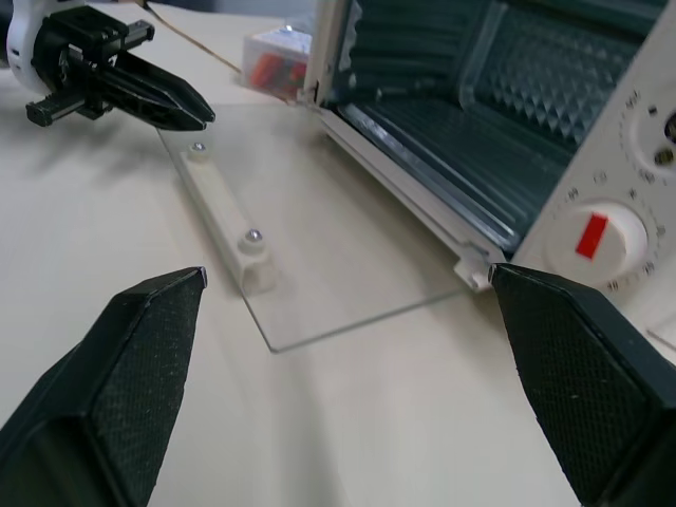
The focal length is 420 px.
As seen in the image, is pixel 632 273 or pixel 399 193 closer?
pixel 632 273

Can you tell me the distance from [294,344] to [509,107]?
14.43 inches

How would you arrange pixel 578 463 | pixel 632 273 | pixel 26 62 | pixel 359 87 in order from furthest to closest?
pixel 359 87 → pixel 26 62 → pixel 632 273 → pixel 578 463

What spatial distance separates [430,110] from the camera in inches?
17.32

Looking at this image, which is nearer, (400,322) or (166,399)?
(166,399)

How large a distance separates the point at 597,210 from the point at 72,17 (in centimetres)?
35.4

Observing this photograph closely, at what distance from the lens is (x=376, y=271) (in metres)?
0.283

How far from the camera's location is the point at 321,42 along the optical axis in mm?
347

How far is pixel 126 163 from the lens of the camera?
32.4 cm

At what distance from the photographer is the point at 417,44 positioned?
40.8 centimetres

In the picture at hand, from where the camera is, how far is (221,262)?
10.32 inches

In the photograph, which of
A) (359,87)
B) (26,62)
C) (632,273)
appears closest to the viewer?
(632,273)

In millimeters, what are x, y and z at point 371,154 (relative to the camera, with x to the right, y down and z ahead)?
(32, -82, 348)

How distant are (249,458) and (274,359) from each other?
0.171 feet

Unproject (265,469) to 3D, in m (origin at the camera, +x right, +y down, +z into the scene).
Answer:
(-0.028, 0.092, 0.174)

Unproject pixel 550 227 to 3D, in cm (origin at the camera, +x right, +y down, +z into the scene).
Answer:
(12.7, -1.5, 24.0)

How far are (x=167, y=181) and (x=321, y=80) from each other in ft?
0.512

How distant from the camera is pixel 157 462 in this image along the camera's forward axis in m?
0.072

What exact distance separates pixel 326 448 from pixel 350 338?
6.5cm

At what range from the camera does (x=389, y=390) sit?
0.701ft

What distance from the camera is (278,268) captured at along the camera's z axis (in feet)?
0.877

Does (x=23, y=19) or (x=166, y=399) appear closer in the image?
(x=166, y=399)

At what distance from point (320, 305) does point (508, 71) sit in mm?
348
